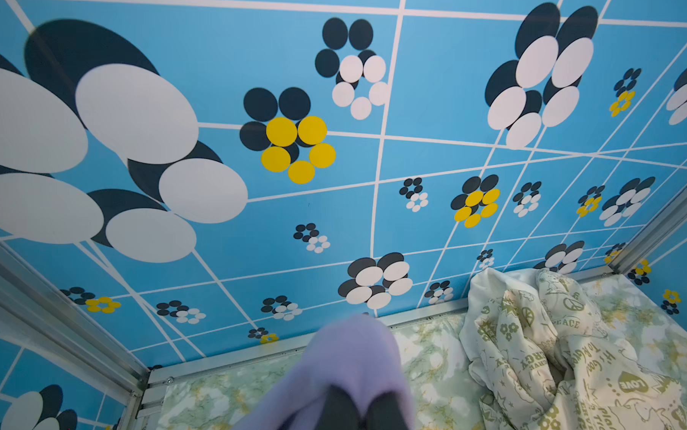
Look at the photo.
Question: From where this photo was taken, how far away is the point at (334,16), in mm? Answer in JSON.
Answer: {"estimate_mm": 226}

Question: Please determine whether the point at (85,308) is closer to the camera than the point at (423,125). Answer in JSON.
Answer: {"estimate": false}

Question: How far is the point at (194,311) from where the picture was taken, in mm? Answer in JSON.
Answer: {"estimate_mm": 452}

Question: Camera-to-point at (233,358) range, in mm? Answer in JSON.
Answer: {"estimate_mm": 537}

